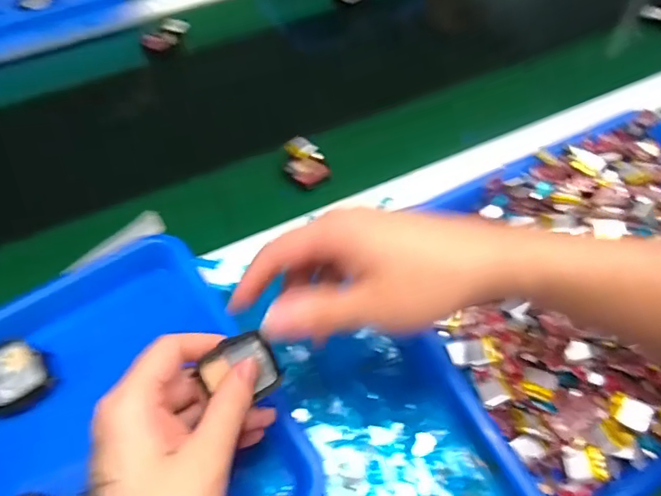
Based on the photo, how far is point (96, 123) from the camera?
884 millimetres

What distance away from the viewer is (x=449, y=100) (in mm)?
968

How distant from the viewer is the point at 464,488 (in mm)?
320

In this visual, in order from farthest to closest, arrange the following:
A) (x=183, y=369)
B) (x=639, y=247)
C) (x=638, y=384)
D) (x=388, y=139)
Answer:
(x=388, y=139) → (x=638, y=384) → (x=183, y=369) → (x=639, y=247)

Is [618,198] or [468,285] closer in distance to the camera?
[468,285]

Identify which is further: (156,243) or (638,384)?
(156,243)

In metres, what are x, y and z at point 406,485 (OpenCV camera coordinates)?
(0.050, 0.157, 0.323)

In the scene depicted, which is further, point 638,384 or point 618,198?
point 618,198

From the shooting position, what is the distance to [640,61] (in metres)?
1.139

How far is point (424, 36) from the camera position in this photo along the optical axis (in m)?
1.168

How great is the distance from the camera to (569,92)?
1.234 m

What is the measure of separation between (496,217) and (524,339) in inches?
4.42

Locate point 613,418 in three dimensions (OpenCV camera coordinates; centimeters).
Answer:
(17.9, 10.8, 30.9)

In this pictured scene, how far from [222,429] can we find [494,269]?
15.7 cm

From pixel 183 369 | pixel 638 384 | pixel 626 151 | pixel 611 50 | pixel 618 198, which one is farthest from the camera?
pixel 611 50

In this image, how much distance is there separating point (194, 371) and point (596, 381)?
0.831 feet

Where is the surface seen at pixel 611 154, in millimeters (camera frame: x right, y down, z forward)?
(255, -85, 443)

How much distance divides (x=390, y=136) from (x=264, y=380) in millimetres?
808

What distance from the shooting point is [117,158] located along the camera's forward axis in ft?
3.032

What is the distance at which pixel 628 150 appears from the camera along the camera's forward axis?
445 millimetres

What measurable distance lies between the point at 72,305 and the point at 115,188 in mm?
619

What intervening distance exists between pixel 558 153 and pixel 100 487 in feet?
1.376

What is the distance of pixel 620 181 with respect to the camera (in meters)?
0.414
